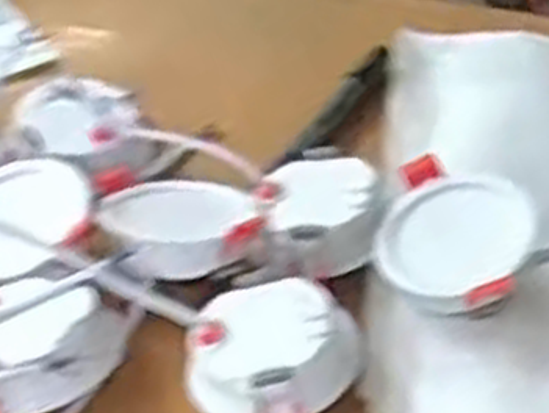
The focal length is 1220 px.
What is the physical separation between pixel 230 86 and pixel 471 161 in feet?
0.575

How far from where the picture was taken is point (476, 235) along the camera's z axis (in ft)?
1.781

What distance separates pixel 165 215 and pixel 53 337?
0.088 metres

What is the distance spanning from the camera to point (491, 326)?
521 mm

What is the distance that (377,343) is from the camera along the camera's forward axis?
52.4 cm

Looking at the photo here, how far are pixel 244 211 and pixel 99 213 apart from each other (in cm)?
6.6

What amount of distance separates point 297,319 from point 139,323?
7.2 cm

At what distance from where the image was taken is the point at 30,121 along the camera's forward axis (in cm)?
61.3

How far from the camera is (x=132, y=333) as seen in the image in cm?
52.2

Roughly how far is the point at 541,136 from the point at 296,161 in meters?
0.139

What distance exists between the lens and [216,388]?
0.496 meters

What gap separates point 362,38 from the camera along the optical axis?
77.4cm

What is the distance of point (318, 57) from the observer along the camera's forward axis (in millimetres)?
760

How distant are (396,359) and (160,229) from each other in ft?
0.398

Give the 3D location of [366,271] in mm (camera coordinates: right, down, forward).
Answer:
(42, 29, 551)

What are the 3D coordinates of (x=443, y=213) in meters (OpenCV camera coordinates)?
(0.077, 0.003, 0.556)

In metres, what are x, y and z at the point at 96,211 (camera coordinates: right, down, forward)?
(-0.081, 0.003, 0.562)

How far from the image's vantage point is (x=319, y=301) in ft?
1.658
